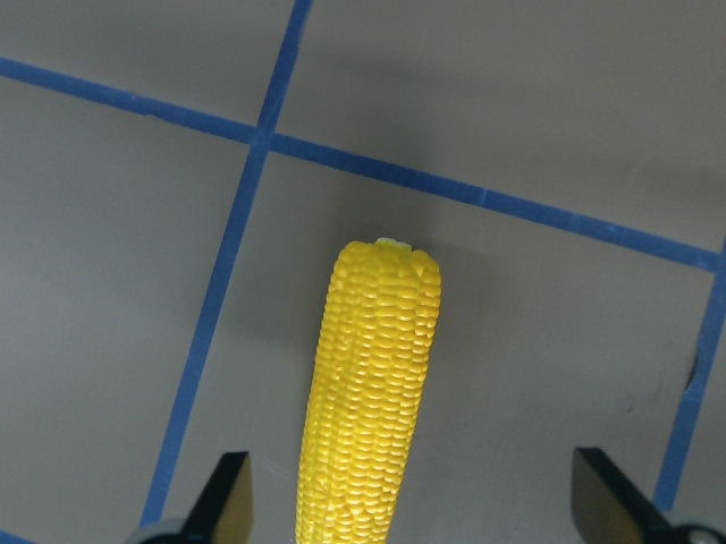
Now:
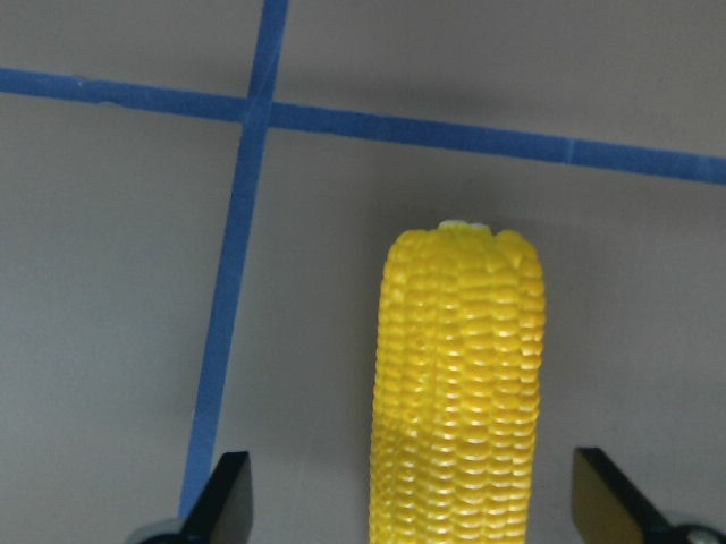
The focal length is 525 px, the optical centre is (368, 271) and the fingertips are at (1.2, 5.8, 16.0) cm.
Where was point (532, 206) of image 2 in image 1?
[451, 233]
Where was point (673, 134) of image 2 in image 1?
[557, 195]
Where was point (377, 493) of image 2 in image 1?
[309, 416]
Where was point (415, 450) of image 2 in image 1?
[337, 389]
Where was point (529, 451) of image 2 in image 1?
[413, 400]
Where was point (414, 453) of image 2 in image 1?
[335, 391]
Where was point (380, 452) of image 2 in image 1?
[315, 390]
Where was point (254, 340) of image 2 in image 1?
[239, 305]
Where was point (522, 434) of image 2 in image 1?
[409, 387]
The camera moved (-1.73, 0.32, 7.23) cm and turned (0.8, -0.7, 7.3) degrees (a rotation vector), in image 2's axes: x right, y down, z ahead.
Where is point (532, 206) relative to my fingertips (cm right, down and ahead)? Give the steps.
In image 1: (451, 233)
Lens distortion: small
Corrected for the turn = (451, 233) rotated by (-0.8, 0.7, -7.3) degrees = (452, 230)
Shift in x = 452 - 532 = -80 px
Pixels from centre = 452 - 368 = 84 px
Depth = (focal length * move right - pixels from centre * move ahead) / shift = (525 * (-1.73) - 84 * 7.23) / (-80) = (-908.25 - 607.32) / (-80) = -1515.57 / (-80) = 18.9 cm
Right of the camera = (x - centre x) * depth / focal length = (532 - 368) * 18.9 / 525 = 5.9 cm
Down from the camera = (y - centre y) * depth / focal length = (206 - 271) * 18.9 / 525 = -2.3 cm
From the fingertips = (right, down, depth) - fingertips = (5.9, -2.3, 18.9) - (1.2, 5.8, 16.0) = (4.7, -8.1, 2.9) cm
Would closing now pinch that exact spot? no
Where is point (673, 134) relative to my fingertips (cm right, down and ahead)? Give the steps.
In image 1: (557, 195)
Lens distortion: small
Corrected for the turn = (557, 195) rotated by (-0.8, 0.7, -7.3) degrees = (553, 178)
Shift in x = 553 - 673 = -120 px
Pixels from centre = 553 - 368 = 185 px
Depth = (focal length * move right - pixels from centre * move ahead) / shift = (525 * (-1.73) - 185 * 7.23) / (-120) = (-908.25 - 1337.55) / (-120) = -2245.8 / (-120) = 18.7 cm
Right of the camera = (x - centre x) * depth / focal length = (673 - 368) * 18.7 / 525 = 10.9 cm
Down from the camera = (y - centre y) * depth / focal length = (134 - 271) * 18.7 / 525 = -4.9 cm
From the fingertips = (right, down, depth) - fingertips = (10.9, -4.9, 18.7) - (1.2, 5.8, 16.0) = (9.7, -10.7, 2.7) cm
Would closing now pinch that exact spot? no
